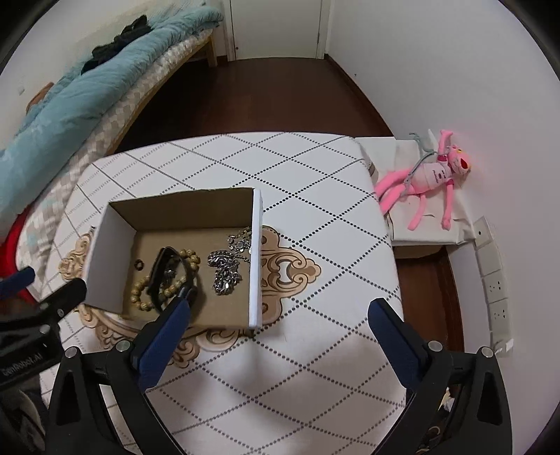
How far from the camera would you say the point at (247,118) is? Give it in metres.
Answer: Approximately 1.04 m.
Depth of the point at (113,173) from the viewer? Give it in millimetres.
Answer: I'd say 299 mm.
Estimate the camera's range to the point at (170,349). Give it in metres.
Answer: Somewhere near 0.08 m.
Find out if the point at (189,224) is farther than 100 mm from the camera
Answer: Yes.
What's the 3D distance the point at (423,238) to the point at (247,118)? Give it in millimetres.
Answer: Straight line: 1021 mm.
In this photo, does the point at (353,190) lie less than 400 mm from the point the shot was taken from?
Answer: Yes.
